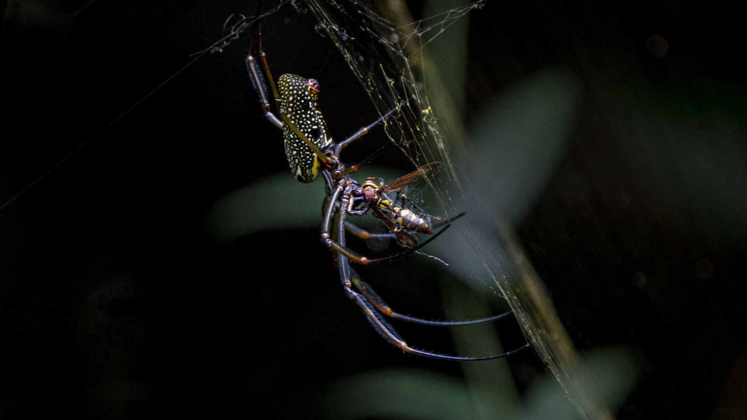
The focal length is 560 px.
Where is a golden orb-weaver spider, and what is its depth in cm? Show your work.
Location: (344, 191)
Edges: (259, 3), (446, 358)
Span in the image = √((446 - 259)² + (358 - 3)²) = 401 px
Actual span ≈ 7.5 cm
Distance = focal length × actual span / span in the image = 560 × 7.5 / 401 = 10.5 cm
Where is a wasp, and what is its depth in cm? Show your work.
Location: (391, 210)
Edges: (351, 180), (434, 231)
Span in the image = √((434 - 351)² + (231 - 180)²) = 97 px
Actual span ≈ 1.8 cm
Distance = focal length × actual span / span in the image = 560 × 1.8 / 97 = 10.4 cm
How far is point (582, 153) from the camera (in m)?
0.07
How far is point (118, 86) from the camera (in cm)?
10.4
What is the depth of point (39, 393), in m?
0.12
